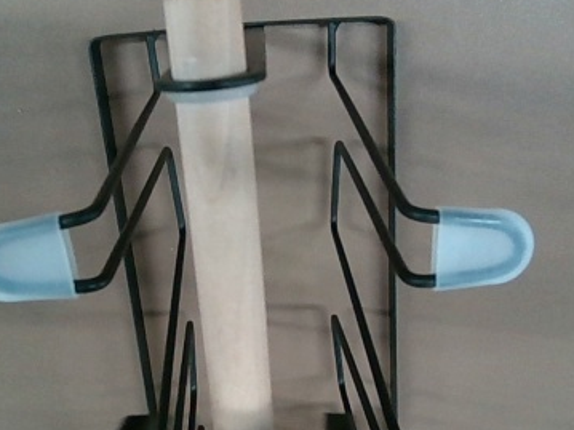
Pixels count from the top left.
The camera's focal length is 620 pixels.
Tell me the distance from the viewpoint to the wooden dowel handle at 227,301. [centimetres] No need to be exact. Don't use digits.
fourteen centimetres
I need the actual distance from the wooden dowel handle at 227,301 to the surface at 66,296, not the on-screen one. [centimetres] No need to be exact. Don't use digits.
four centimetres
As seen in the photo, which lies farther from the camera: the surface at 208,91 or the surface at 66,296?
the surface at 66,296
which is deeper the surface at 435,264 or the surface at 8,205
the surface at 8,205
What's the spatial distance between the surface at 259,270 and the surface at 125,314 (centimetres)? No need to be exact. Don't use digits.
twenty centimetres
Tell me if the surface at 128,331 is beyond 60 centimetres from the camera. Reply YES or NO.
NO
